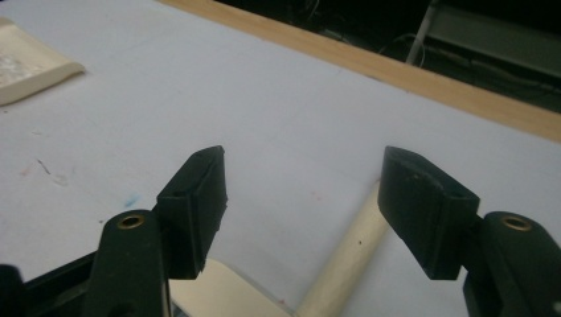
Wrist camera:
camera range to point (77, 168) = 0.230 meters
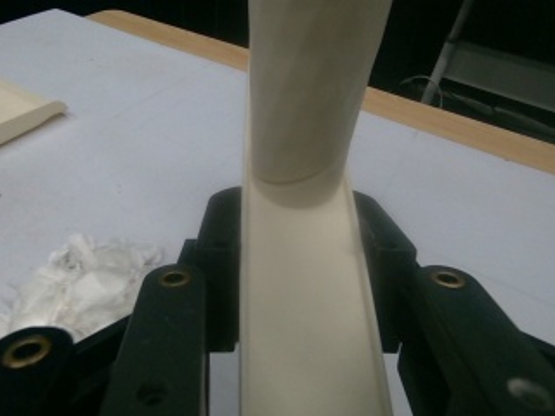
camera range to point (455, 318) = 0.062 meters
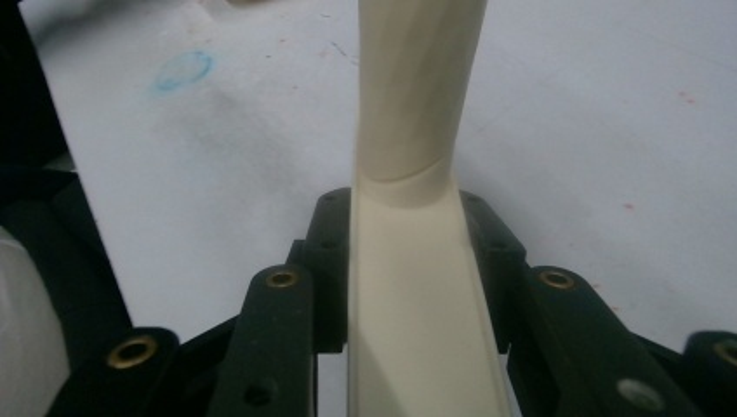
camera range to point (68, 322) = 0.246 meters
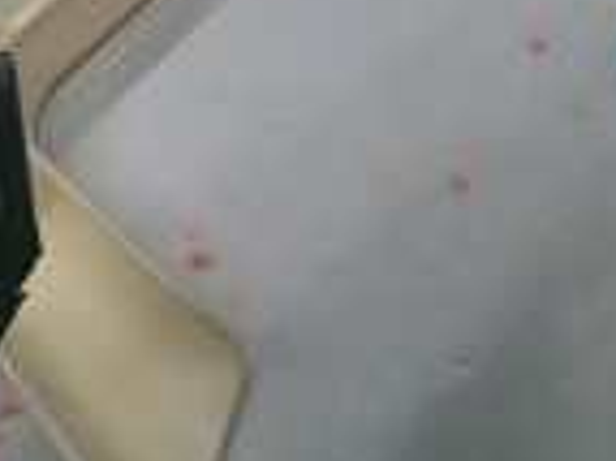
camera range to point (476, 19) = 0.166 meters
